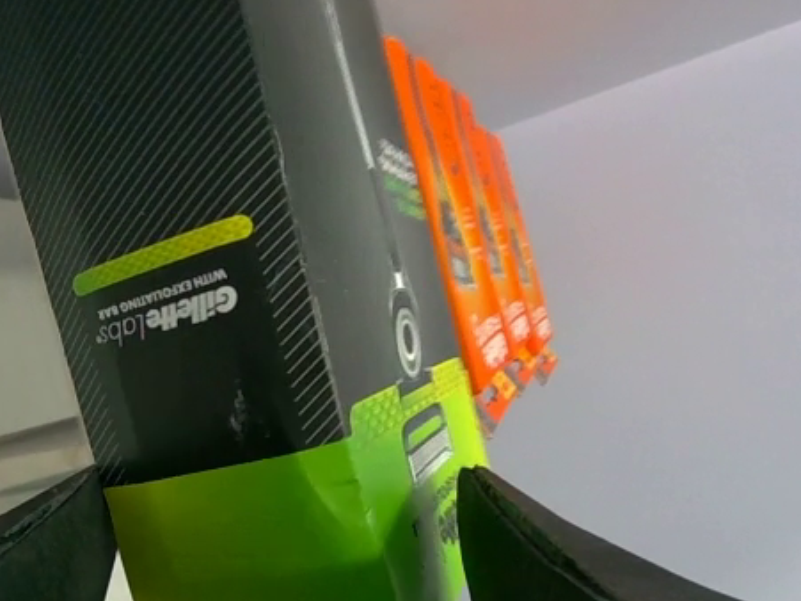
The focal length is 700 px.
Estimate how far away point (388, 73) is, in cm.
18.7
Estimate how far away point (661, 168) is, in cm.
63.4
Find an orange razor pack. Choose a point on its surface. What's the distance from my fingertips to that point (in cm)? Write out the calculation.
Where the fingertips would meet: at (292, 476), depth ~ 14.9 cm
Orange razor pack: at (475, 315), depth ~ 37.2 cm
Forward = object depth - fingertip depth = 37.2 - 14.9 = 22.3 cm
Right of the fingertips ~ 9.0 cm
Down from the fingertips ~ -6.0 cm
Distance = sqrt(forward**2 + right**2 + down**2) = sqrt(22.3**2 + 9.0**2 + (-6.0)**2) = 24.8 cm
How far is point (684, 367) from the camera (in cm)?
65.0
